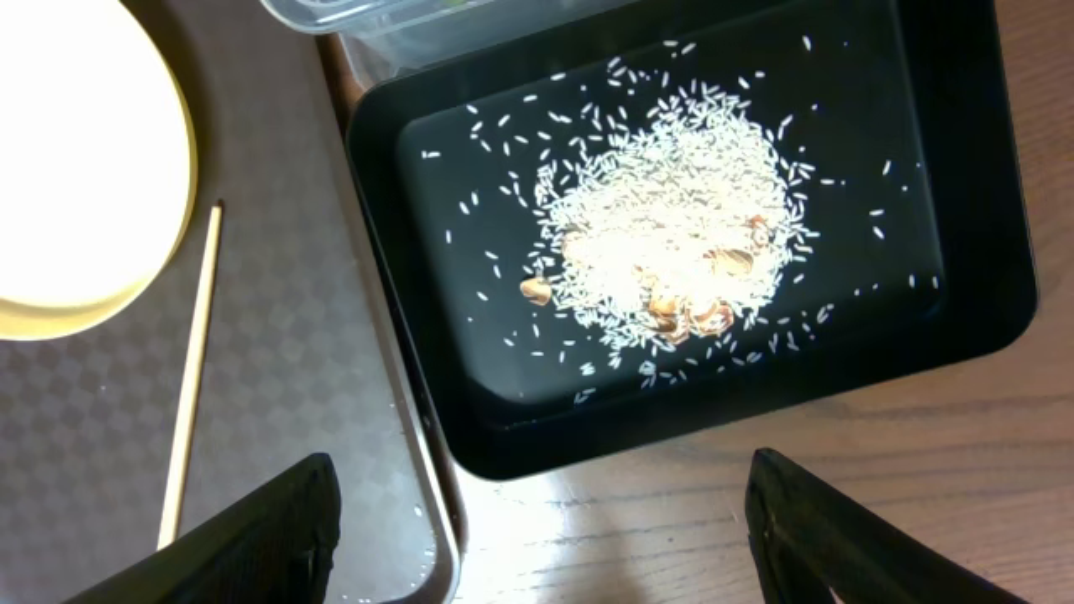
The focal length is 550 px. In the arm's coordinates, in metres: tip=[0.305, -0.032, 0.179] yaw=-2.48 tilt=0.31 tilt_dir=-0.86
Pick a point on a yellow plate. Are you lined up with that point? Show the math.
Yellow plate: pixel (98, 161)
Going straight down, the gripper lands at: (540, 323)
Error right in the picture ≈ -0.223 m
Error up in the picture ≈ 0.082 m
Picture right, in the arm's axes = (cos(yaw), sin(yaw)) = (cos(-2.48), sin(-2.48)) = (-0.789, -0.614)
Picture up, in the arm's axes = (-sin(yaw), cos(yaw)) = (0.614, -0.789)
Move = error right × picture right + error up × picture up = -0.223 × (-0.789, -0.614) + 0.082 × (0.614, -0.789) = (0.226, 0.072) m
New position = tip + move = (0.305, -0.032) + (0.226, 0.072) = (0.531, 0.040) m
Distance to move = √(0.226² + 0.072²) = 0.237 m
Lined up (within 0.02 m)? 0.237 ≥ 0.02, so no
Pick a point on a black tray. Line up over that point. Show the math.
Black tray: pixel (896, 72)
Going straight down, the gripper lands at: (540, 323)
Error right in the picture ≈ 0.172 m
Error up in the picture ≈ 0.123 m
Picture right, in the arm's axes = (cos(yaw), sin(yaw)) = (cos(-2.48), sin(-2.48)) = (-0.789, -0.614)
Picture up, in the arm's axes = (-sin(yaw), cos(yaw)) = (0.614, -0.789)
Move = error right × picture right + error up × picture up = 0.172 × (-0.789, -0.614) + 0.123 × (0.614, -0.789) = (-0.060, -0.203) m
New position = tip + move = (0.305, -0.032) + (-0.060, -0.203) = (0.245, -0.235) m
Distance to move = √((-0.060)² + (-0.203)²) = 0.212 m
Lined up before moving (within 0.02 m)? 0.212 ≥ 0.02, so no
